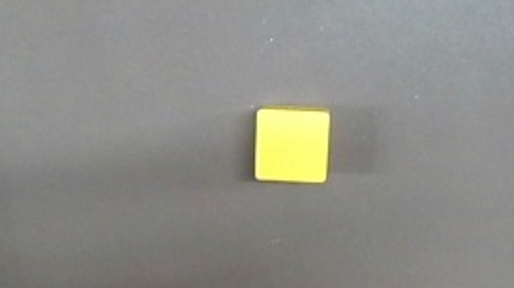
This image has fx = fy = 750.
<question>To grasp the block at pixel (294,143), what opening width is needed, in centimetres? Reply in plain English.</question>
<answer>I'd put it at 5.2 cm.</answer>
<question>Looking at this photo, what's the depth of the block at pixel (294,143), in centimetres? Reply in plain English.</question>
<answer>About 52.0 cm from the camera.</answer>
